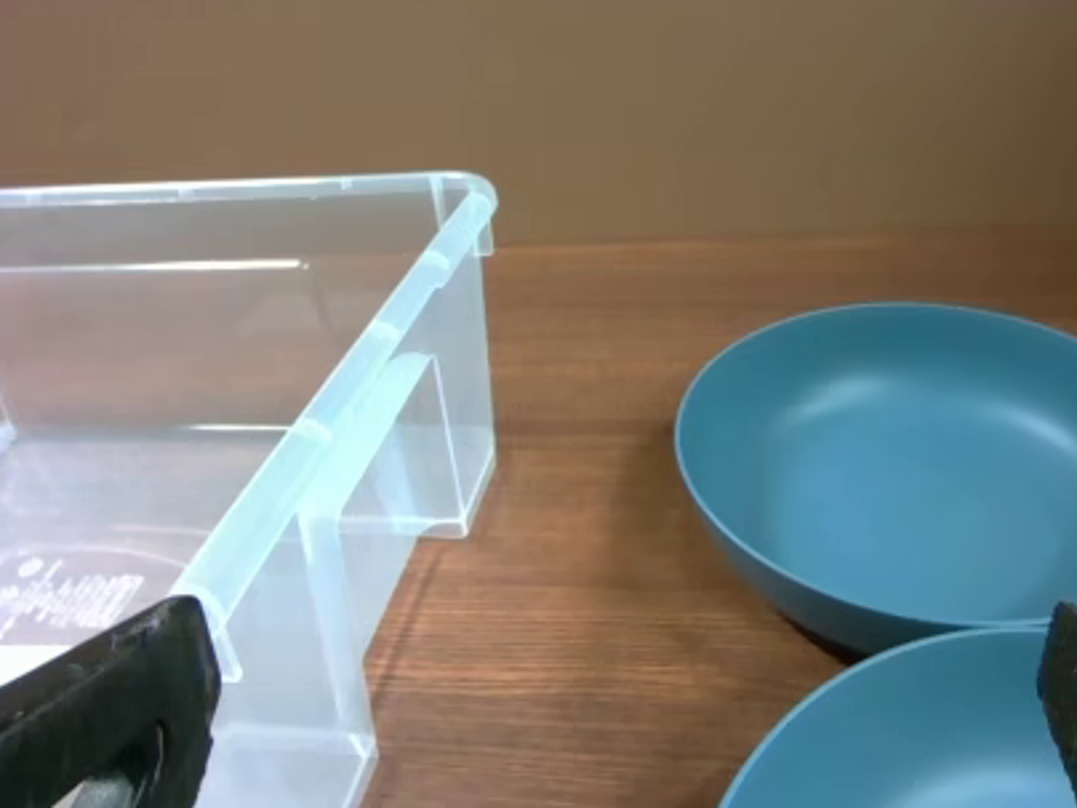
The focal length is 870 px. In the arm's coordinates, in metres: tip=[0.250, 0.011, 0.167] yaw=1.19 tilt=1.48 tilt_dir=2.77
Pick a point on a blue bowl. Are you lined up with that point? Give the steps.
Blue bowl: at (953, 476)
Spot straight below the gripper: below the picture
Offset right in the picture: about 0.121 m
Offset up in the picture: about 0.236 m
Picture right, in the arm's axes = (cos(yaw), sin(yaw)) = (cos(1.19), sin(1.19)) = (0.372, 0.928)
Picture up, in the arm's axes = (-sin(yaw), cos(yaw)) = (-0.928, 0.372)
Move = offset right * picture right + offset up * picture up = 0.121 * (0.372, 0.928) + 0.236 * (-0.928, 0.372) = (-0.174, 0.200) m
Goal = tip + move = (0.250, 0.011) + (-0.174, 0.200) = (0.076, 0.211) m
Length of the move = sqrt((-0.174)^2 + 0.200^2) = 0.265 m
Lined up (within 0.02 m)? 0.265 >= 0.02, so no
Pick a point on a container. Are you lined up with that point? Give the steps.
Container: at (153, 398)
Spot straight below the gripper: below the picture
Offset right in the picture: about -0.272 m
Offset up in the picture: about 0.302 m
Picture right, in the arm's axes = (cos(yaw), sin(yaw)) = (cos(1.19), sin(1.19)) = (0.372, 0.928)
Picture up, in the arm's axes = (-sin(yaw), cos(yaw)) = (-0.928, 0.372)
Move = offset right * picture right + offset up * picture up = -0.272 * (0.372, 0.928) + 0.302 * (-0.928, 0.372) = (-0.381, -0.140) m
Goal = tip + move = (0.250, 0.011) + (-0.381, -0.140) = (-0.131, -0.129) m
Length of the move = sqrt((-0.381)^2 + (-0.140)^2) = 0.406 m
Lined up (within 0.02 m)? 0.406 >= 0.02, so no
